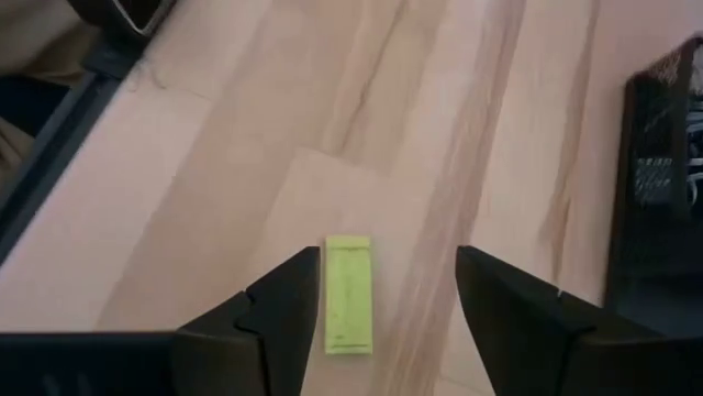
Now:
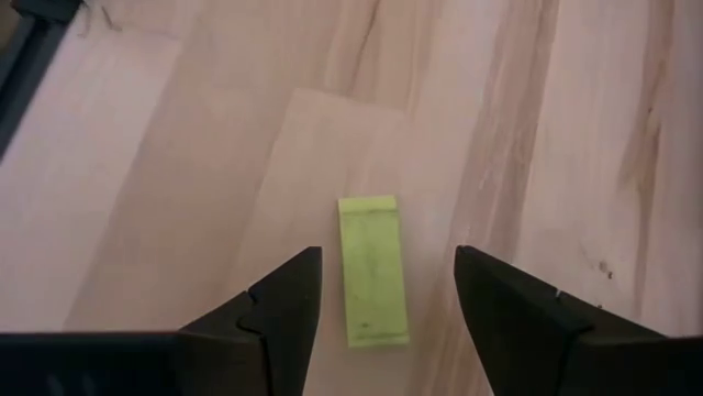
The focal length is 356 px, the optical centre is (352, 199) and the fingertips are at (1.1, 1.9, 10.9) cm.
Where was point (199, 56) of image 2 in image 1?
[225, 115]
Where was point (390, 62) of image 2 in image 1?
[373, 134]
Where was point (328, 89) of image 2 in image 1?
[325, 150]
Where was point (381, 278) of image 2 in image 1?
[355, 301]
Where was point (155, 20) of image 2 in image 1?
[193, 83]
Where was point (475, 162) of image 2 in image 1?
[432, 217]
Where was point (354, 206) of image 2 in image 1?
[337, 243]
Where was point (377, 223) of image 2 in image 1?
[354, 258]
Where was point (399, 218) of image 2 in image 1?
[371, 255]
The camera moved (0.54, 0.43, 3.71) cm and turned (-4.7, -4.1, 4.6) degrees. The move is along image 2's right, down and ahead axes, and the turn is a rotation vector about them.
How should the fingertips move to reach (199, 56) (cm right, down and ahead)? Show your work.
In image 1: (225, 115)
Lens distortion: small
With the camera's turn undone = (225, 115) rotated by (4.7, 4.1, -4.6) degrees = (243, 95)
Parallax in x = 243 - 199 = 44 px
Pixels from centre = 243 - 352 = -109 px
Depth = (focal length * move right - pixels from centre * move ahead) / parallax = (356 * 0.54 - (-109) * 3.71) / 44 = (192.24 - (-404.39)) / 44 = 596.63 / 44 = 13.6 cm
Right of the camera = (x - centre x) * depth / focal length = (199 - 352) * 13.6 / 356 = -5.8 cm
Down from the camera = (y - centre y) * depth / focal length = (56 - 199) * 13.6 / 356 = -5.5 cm
Offset = (right, down, depth) - fingertips = (-5.8, -5.5, 13.6) - (1.1, 1.9, 10.9) = (-6.9, -7.4, 2.7) cm
Between the fingers? no
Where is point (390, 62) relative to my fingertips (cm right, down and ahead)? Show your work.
In image 1: (373, 134)
Lens distortion: small
With the camera's turn undone = (373, 134) rotated by (4.7, 4.1, -4.6) degrees = (393, 100)
Parallax in y = 100 - 62 = 38 px
Pixels from centre = 100 - 199 = -99 px
Depth = (focal length * move down - pixels from centre * move ahead) / parallax = (356 * 0.43 - (-99) * 3.71) / 38 = (153.08 - (-367.29)) / 38 = 520.37 / 38 = 13.7 cm
Right of the camera = (x - centre x) * depth / focal length = (390 - 352) * 13.7 / 356 = 1.5 cm
Down from the camera = (y - centre y) * depth / focal length = (62 - 199) * 13.7 / 356 = -5.3 cm
Offset = (right, down, depth) - fingertips = (1.5, -5.3, 13.7) - (1.1, 1.9, 10.9) = (0.4, -7.2, 2.8) cm
Between the fingers? no
